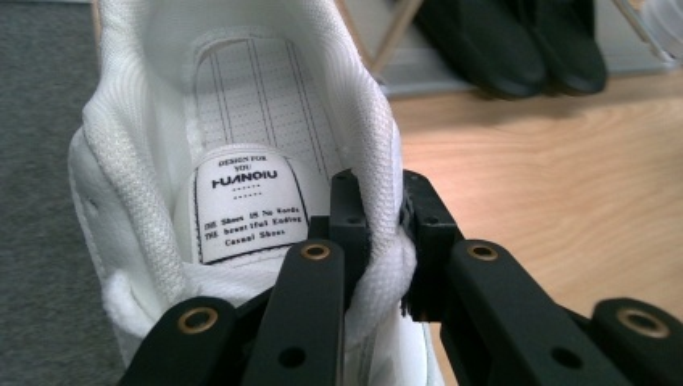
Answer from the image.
Q1. What's the distance from my viewpoint to the insole label located at (245, 206)?
[a] 1.8 cm [b] 3.5 cm [c] 6.9 cm [d] 13.4 cm
A1. [d]

Q2. The surface at (302, 171) is how far from the camera?
[a] 5.5 cm [b] 9.1 cm [c] 14.9 cm
A2. [c]

Q3. Which is further off, the surface at (134, 325) or the surface at (585, 155)?
[a] the surface at (585, 155) [b] the surface at (134, 325)
A3. [a]

Q4. Find the real distance, not the image one, between the surface at (302, 171) and the insole label located at (245, 206).
[a] 2.9 cm [b] 0.3 cm [c] 0.6 cm [d] 1.4 cm
A4. [a]

Q5. What's the camera's distance to the surface at (403, 296)?
[a] 5.7 cm [b] 12.2 cm [c] 8.4 cm
A5. [c]

Q6. i need the depth for the surface at (7, 100)
[a] 16.8 cm [b] 7.8 cm [c] 36.5 cm [d] 78.9 cm
A6. [d]

Q7. Estimate depth: the surface at (26, 147).
[a] 135.8 cm [b] 76.7 cm
A7. [b]

